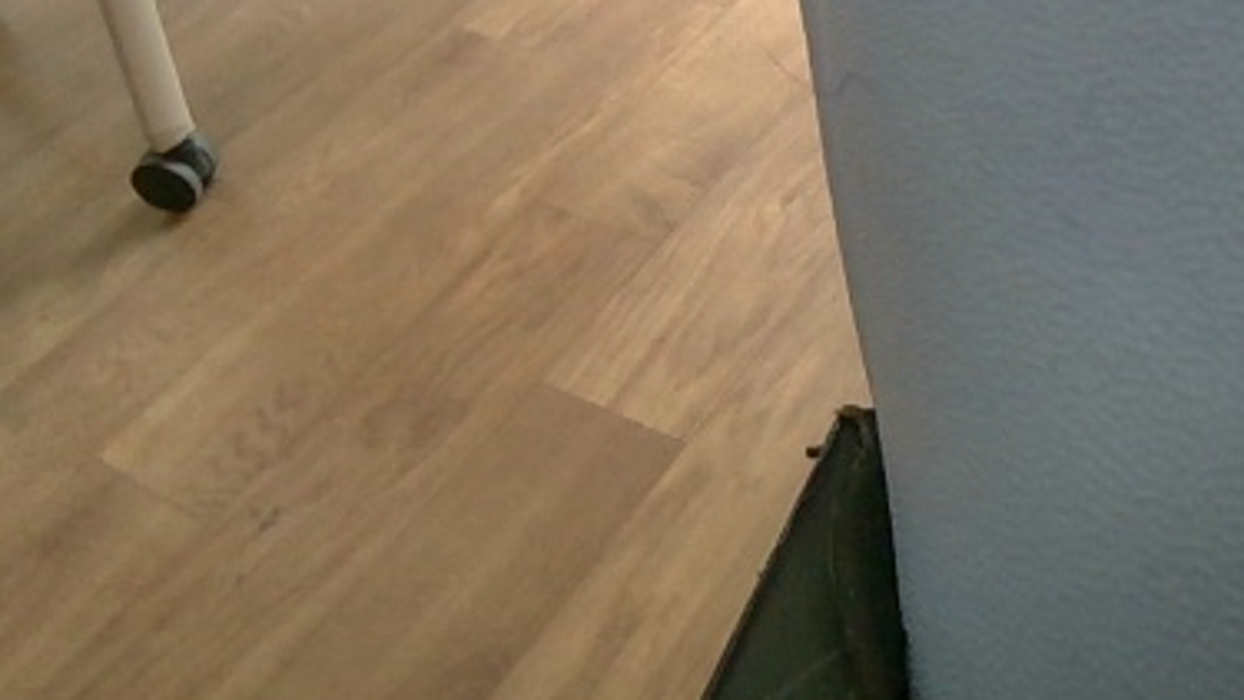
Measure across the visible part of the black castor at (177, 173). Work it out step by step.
True size ≈ 6.2 cm
Edge pixels: (147, 204), (208, 143)
Apparent size = sqrt((208 - 147)^2 + (204 - 143)^2) = 86 px
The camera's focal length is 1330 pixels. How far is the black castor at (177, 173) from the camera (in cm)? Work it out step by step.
Depth = focal length * true size / apparent size = 1330 * 6.2 / 86 = 95.9 cm
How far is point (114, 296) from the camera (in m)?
0.915
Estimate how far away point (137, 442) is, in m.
0.806
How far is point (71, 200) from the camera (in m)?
1.013
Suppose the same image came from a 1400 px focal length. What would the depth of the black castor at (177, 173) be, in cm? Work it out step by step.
Depth = focal length * true size / apparent size = 1400 * 6.2 / 86 = 100.9 cm
